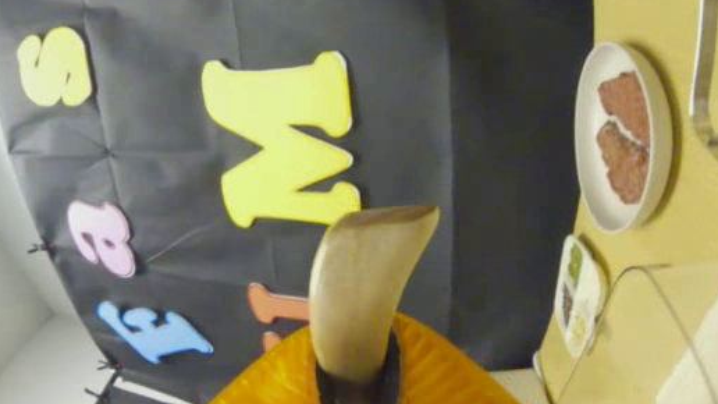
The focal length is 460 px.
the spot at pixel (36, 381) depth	170 centimeters
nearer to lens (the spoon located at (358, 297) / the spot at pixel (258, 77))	the spoon located at (358, 297)
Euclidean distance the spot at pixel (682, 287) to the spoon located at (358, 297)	38 centimeters
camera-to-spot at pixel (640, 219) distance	39 centimeters
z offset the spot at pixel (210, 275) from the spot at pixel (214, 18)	27 centimeters
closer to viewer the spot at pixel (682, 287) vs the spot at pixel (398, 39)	the spot at pixel (682, 287)
